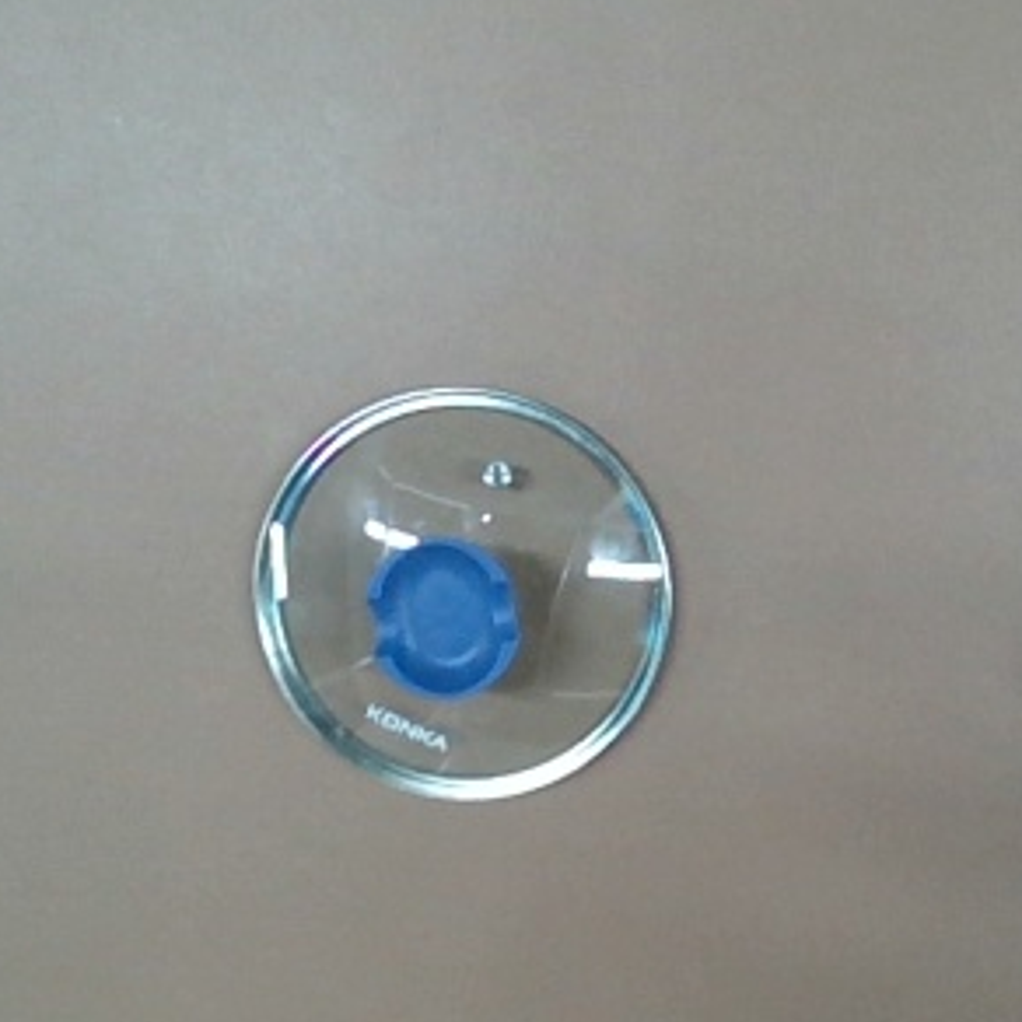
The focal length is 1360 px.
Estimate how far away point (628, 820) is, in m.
0.584
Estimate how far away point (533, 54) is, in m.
0.529
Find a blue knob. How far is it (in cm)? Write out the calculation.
Location: (442, 600)
Edge pixels: (444, 540), (444, 698)
Size in pixels = 698 − 540 = 158 px
Real size ≈ 6.0 cm
Depth = focal length × real size ÷ size in pixels = 1360 × 6.0 ÷ 158 = 51.6 cm
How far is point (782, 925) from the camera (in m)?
0.591
